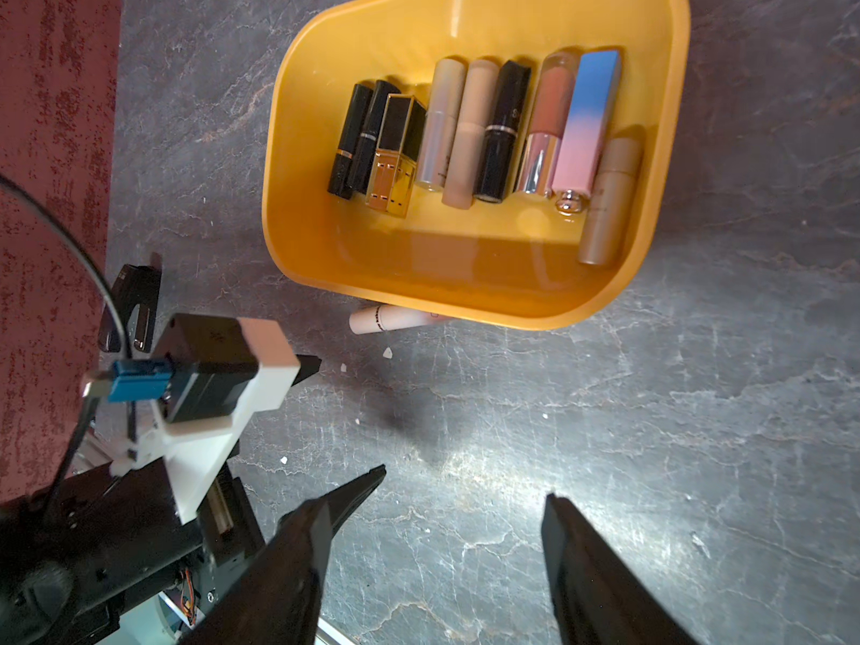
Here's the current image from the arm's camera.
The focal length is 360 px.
Relative to where the gripper currently aims, the lipstick at [594, 95] lies 88 mm to the right and 100 mm up.
The along-axis distance from the fingertips to the lipstick at [594, 95] works out to 167 mm.
